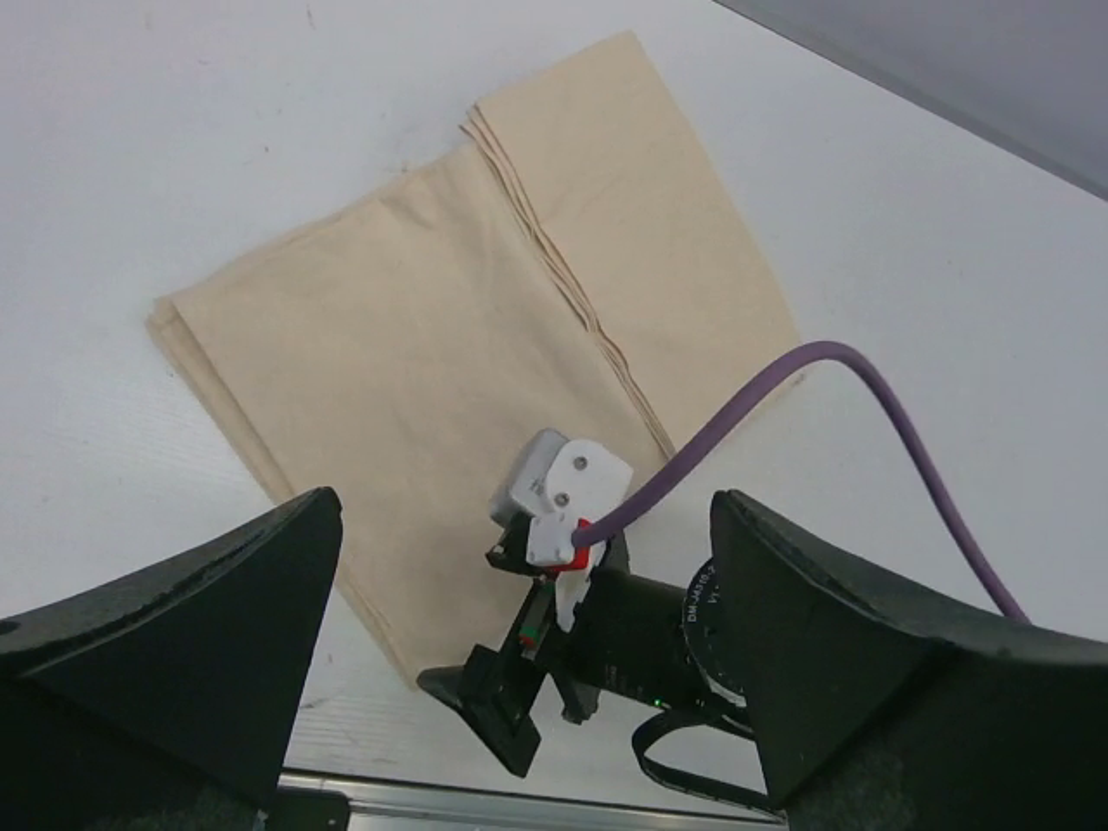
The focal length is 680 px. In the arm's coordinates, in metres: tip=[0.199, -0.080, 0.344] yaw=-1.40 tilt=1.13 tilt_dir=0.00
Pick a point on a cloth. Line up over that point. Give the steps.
Cloth: at (566, 277)
Spot straight below the gripper: (374, 545)
Gap right in the image ~ 0.121 m
Gap up in the image ~ 0.196 m
Image right, in the arm's axes = (cos(yaw), sin(yaw)) = (cos(-1.40), sin(-1.40)) = (0.170, -0.985)
Image up, in the arm's axes = (-sin(yaw), cos(yaw)) = (0.985, 0.170)
Move = gap right * image right + gap up * image up = 0.121 * (0.170, -0.985) + 0.196 * (0.985, 0.170) = (0.214, -0.086) m
New position = tip + move = (0.199, -0.080) + (0.214, -0.086) = (0.413, -0.166) m
Distance to move = sqrt(0.214**2 + (-0.086)**2) = 0.231 m
Already lined up (within 0.02 m)? 0.231 >= 0.02, so no
